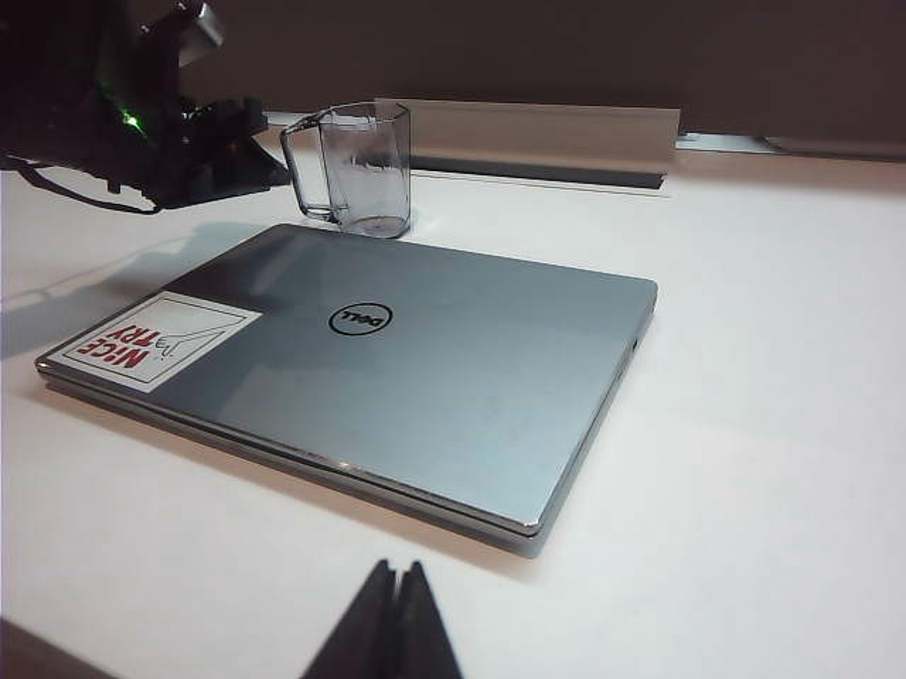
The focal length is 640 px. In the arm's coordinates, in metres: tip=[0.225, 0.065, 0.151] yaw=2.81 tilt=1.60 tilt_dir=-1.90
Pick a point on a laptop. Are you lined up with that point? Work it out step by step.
Laptop: at (435, 382)
Where the gripper would land if lowered vertically: below the image
Gap right in the image ≈ -0.014 m
Gap up in the image ≈ 0.225 m
Image right, in the arm's axes = (cos(yaw), sin(yaw)) = (cos(2.81), sin(2.81)) = (-0.946, 0.326)
Image up, in the arm's axes = (-sin(yaw), cos(yaw)) = (-0.326, -0.946)
Move = gap right × image right + gap up × image up = -0.014 × (-0.946, 0.326) + 0.225 × (-0.326, -0.946) = (-0.060, -0.217) m
Target = tip + move = (0.225, 0.065) + (-0.060, -0.217) = (0.165, -0.152) m
Distance to move = √((-0.060)² + (-0.217)²) = 0.225 m
Lined up (within 0.02 m)? 0.225 ≥ 0.02, so no
